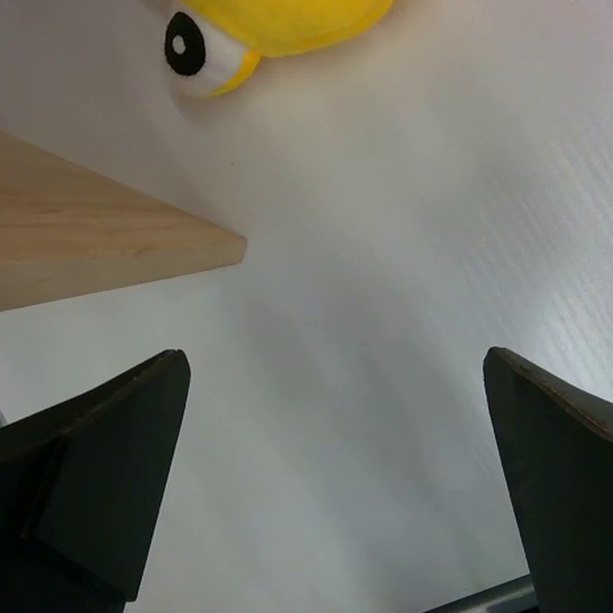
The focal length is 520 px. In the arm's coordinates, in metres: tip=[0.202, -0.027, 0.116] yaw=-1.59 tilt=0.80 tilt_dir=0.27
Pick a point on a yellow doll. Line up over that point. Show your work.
Yellow doll: pixel (231, 21)
Spot straight below the gripper: (397, 312)
Error right in the image ≈ -0.052 m
Error up in the image ≈ 0.116 m
Image right, in the arm's axes = (cos(yaw), sin(yaw)) = (cos(-1.59), sin(-1.59)) = (-0.019, -1.000)
Image up, in the arm's axes = (-sin(yaw), cos(yaw)) = (1.000, -0.019)
Move = error right * image right + error up * image up = -0.052 * (-0.019, -1.000) + 0.116 * (1.000, -0.019) = (0.117, 0.050) m
New position = tip + move = (0.202, -0.027) + (0.117, 0.050) = (0.319, 0.023) m
Distance to move = sqrt(0.117^2 + 0.050^2) = 0.127 m
Already lined up (within 0.02 m)? 0.127 >= 0.02, so no
